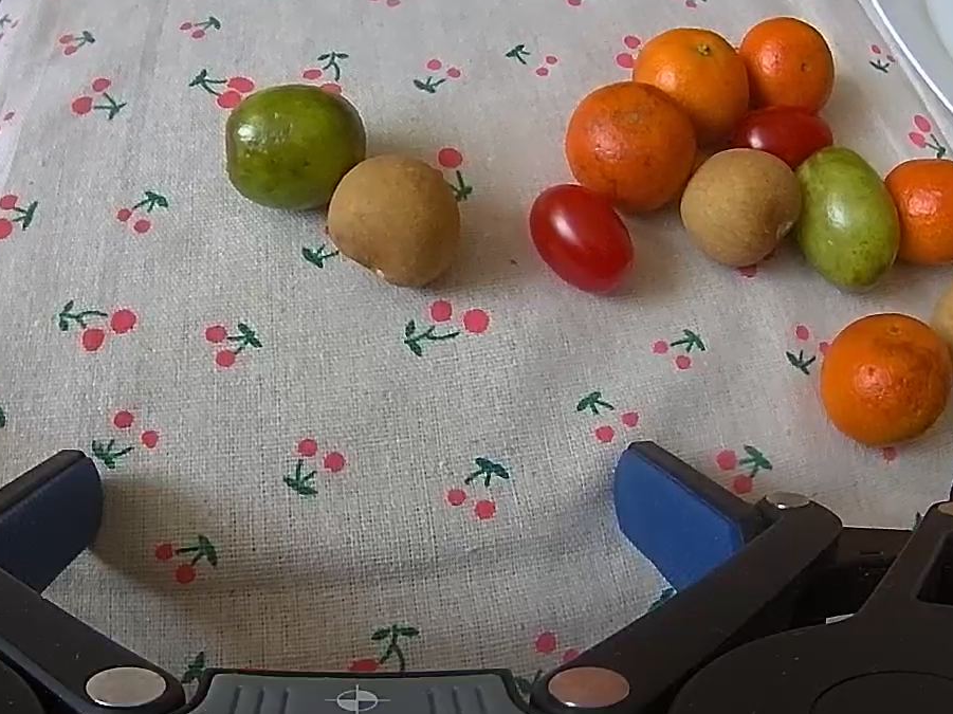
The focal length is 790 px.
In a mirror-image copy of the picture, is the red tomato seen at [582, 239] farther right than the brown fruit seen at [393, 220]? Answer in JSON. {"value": "no"}
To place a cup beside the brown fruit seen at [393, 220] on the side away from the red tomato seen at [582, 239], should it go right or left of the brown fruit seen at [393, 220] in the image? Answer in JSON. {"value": "left"}
